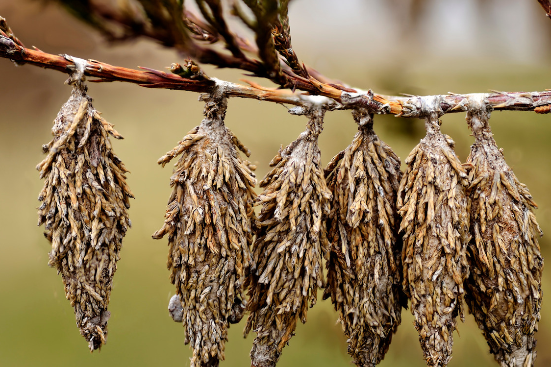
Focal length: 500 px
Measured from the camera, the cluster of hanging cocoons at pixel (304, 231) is 7.1 centimeters away.
